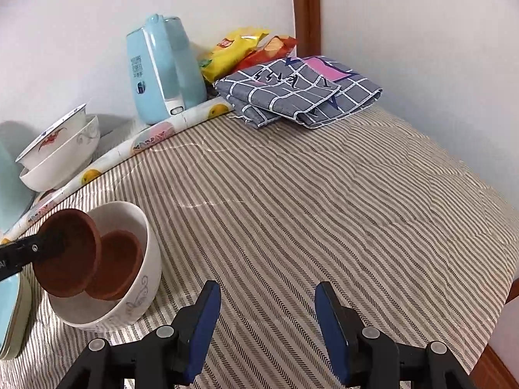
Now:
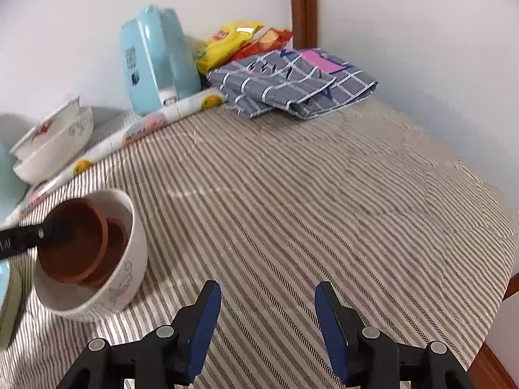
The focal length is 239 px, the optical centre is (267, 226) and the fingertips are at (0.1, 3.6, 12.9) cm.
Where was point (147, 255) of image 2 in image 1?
[160, 267]
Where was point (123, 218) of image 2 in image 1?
[136, 231]
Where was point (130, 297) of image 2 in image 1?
[145, 308]
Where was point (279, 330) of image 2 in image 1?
[290, 338]
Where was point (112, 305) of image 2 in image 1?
[127, 317]
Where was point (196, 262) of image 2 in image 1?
[209, 274]
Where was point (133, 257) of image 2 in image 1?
[149, 270]
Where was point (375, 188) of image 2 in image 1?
[380, 198]
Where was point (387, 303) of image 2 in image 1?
[393, 311]
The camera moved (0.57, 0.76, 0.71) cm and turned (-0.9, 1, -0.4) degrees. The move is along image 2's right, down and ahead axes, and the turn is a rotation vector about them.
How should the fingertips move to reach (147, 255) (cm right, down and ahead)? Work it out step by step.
Same point in image 1: (160, 267)
Lens distortion: too large to triangulate
Depth: about 18.0 cm
Right of the camera: about -10.1 cm
Down from the camera: about 2.4 cm
From the fingertips = (right, down, depth) - fingertips = (-10.1, 2.4, 18.0) - (0.1, 3.6, 12.9) = (-10.2, -1.2, 5.1) cm
Would the fingertips close on that exact spot? no
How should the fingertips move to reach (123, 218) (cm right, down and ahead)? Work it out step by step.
Same point in image 1: (136, 231)
Lens distortion: too large to triangulate
Depth: about 18.4 cm
Right of the camera: about -12.8 cm
Down from the camera: about -0.7 cm
From the fingertips = (right, down, depth) - fingertips = (-12.8, -0.7, 18.4) - (0.1, 3.6, 12.9) = (-12.9, -4.3, 5.5) cm
Would the fingertips close on that exact spot? no
